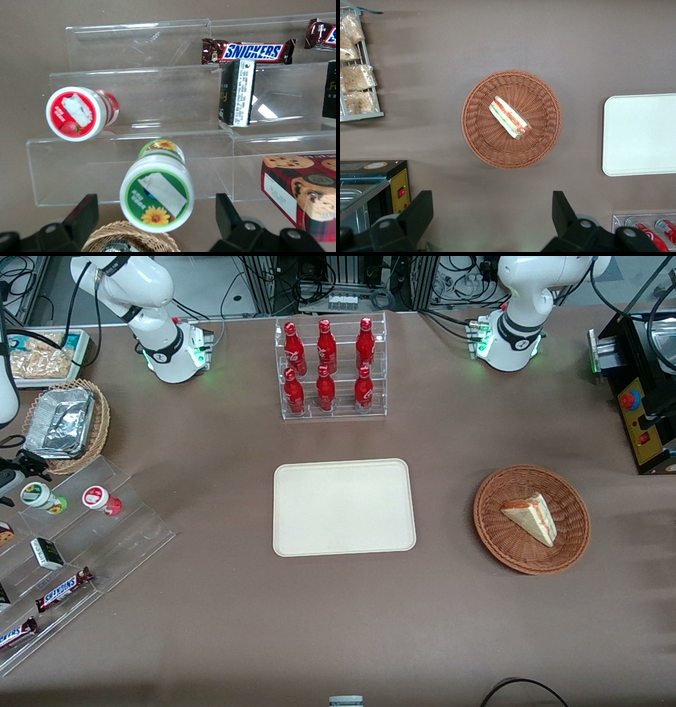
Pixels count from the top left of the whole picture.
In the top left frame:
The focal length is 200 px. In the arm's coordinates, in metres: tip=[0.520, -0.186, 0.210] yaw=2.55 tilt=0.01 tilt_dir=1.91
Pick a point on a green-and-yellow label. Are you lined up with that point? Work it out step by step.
Green-and-yellow label: pixel (157, 195)
Going straight down, the gripper lands at: (157, 195)
Offset right in the picture ≈ 0.000 m
Offset up in the picture ≈ 0.005 m
Picture right, in the arm's axes = (cos(yaw), sin(yaw)) = (cos(2.55), sin(2.55)) = (-0.830, 0.558)
Picture up, in the arm's axes = (-sin(yaw), cos(yaw)) = (-0.558, -0.830)
Move = offset right × picture right + offset up × picture up = 0.000 × (-0.830, 0.558) + 0.005 × (-0.558, -0.830) = (-0.003, -0.004) m
Goal = tip + move = (0.520, -0.186) + (-0.003, -0.004) = (0.517, -0.190) m
Length of the move = √((-0.003)² + (-0.004)²) = 0.005 m
Lined up (within 0.02 m)? 0.005 < 0.02, so yes
